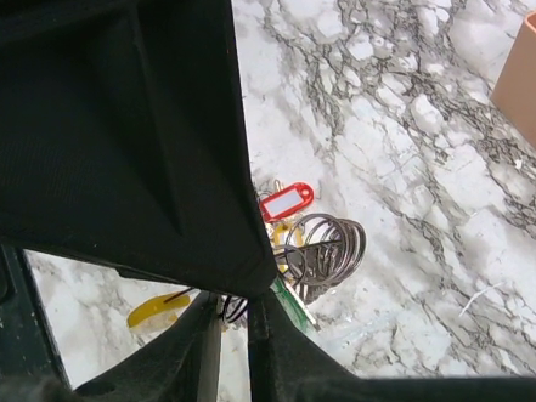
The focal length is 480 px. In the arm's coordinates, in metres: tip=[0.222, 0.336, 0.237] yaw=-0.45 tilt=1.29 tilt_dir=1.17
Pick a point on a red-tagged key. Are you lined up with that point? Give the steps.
Red-tagged key: at (294, 197)
Where the gripper would land, going straight down: (235, 294)
Gap right in the picture ≈ 0.005 m
Gap up in the picture ≈ 0.142 m
Picture right, in the arm's axes = (cos(yaw), sin(yaw)) = (cos(-0.45), sin(-0.45)) = (0.900, -0.435)
Picture up, in the arm's axes = (-sin(yaw), cos(yaw)) = (0.435, 0.900)
Move = gap right × picture right + gap up × picture up = 0.005 × (0.900, -0.435) + 0.142 × (0.435, 0.900) = (0.066, 0.126) m
Target = tip + move = (0.222, 0.336) + (0.066, 0.126) = (0.288, 0.462) m
Length of the move = √(0.066² + 0.126²) = 0.142 m
Lined up (within 0.02 m)? 0.142 ≥ 0.02, so no
